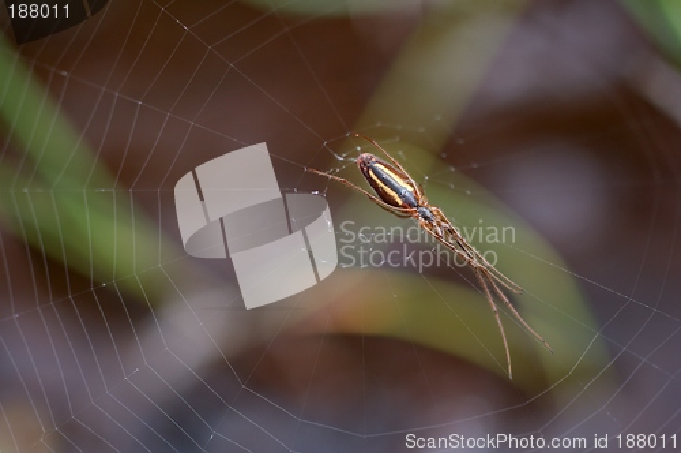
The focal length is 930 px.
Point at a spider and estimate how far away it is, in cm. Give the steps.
Pixel: (436, 227)
Edge pixels: (354, 134), (550, 349)
Apparent size = √((550 − 354)² + (349 − 134)²) = 291 px
True size ≈ 2.9 cm
Depth = focal length × true size / apparent size = 930 × 2.9 / 291 = 9.3 cm
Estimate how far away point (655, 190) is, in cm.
10.4
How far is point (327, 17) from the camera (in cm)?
10.2
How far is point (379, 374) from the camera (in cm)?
10.5
